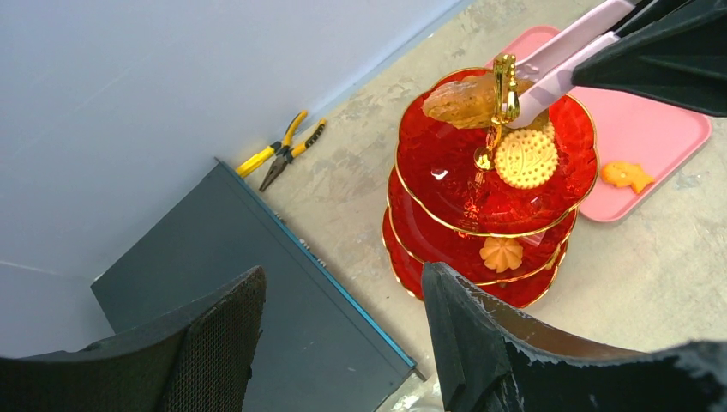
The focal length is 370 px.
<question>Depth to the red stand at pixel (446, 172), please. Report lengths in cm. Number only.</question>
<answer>30.5</answer>
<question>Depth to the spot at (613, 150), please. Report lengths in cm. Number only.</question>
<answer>51.4</answer>
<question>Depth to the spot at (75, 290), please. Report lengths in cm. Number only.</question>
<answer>58.6</answer>
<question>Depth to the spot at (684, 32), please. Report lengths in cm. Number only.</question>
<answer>17.3</answer>
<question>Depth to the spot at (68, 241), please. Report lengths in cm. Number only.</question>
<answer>56.4</answer>
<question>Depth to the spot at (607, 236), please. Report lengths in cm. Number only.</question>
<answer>47.9</answer>
